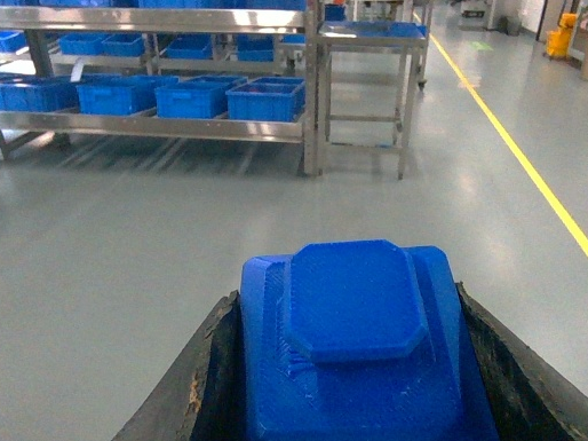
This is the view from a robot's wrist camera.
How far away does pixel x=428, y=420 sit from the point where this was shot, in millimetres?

Estimated at 70 millimetres.

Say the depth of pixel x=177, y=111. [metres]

Maybe 2.409 metres.

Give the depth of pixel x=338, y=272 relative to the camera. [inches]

3.2 inches, roughly.

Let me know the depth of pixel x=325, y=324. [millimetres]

It's roughly 74 millimetres from the lens.

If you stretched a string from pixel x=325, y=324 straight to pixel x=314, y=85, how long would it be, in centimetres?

Roughly 235.5 centimetres.

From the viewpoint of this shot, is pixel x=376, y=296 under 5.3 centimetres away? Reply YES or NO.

NO

